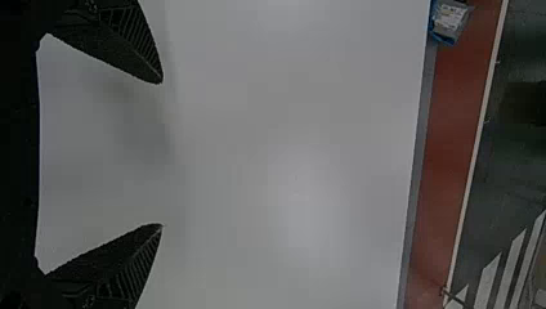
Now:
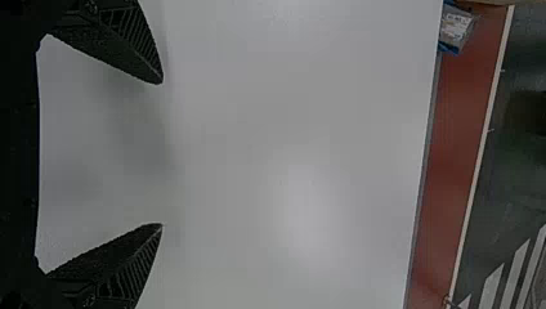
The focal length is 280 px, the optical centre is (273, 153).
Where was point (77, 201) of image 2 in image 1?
[73, 182]
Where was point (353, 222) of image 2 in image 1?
[346, 204]
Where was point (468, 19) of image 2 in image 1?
[462, 10]
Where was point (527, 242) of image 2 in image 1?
[524, 232]
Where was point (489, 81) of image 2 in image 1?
[485, 72]
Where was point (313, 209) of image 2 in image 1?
[306, 190]
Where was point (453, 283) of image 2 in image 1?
[451, 274]
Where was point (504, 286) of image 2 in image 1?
[501, 275]
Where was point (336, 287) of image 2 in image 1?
[331, 269]
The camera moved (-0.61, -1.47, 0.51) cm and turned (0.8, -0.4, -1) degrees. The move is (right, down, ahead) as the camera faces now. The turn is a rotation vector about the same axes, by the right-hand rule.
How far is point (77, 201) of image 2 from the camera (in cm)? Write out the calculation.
Match in image 1: (73, 182)
Lens distortion: small
Without the rotation = (73, 182) rotated by (-0.8, 0.4, 1) degrees = (75, 182)
Parallax in y = 182 - 201 = -19 px
Pixels from centre = 182 - 153 = 29 px
Depth = (focal length * move down - pixels from centre * move ahead) / parallax = (280 * (-1.47) - 29 * 0.51) / (-19) = (-411.6 - 14.79) / (-19) = -426.39 / (-19) = 22.4 cm
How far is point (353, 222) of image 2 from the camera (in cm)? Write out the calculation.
Match in image 1: (346, 204)
Lens distortion: small
Without the rotation = (346, 204) rotated by (-0.8, 0.4, 1) degrees = (347, 209)
Parallax in y = 209 - 222 = -13 px
Pixels from centre = 209 - 153 = 56 px
Depth = (focal length * move down - pixels from centre * move ahead) / parallax = (280 * (-1.47) - 56 * 0.51) / (-13) = (-411.6 - 28.56) / (-13) = -440.16 / (-13) = 33.9 cm
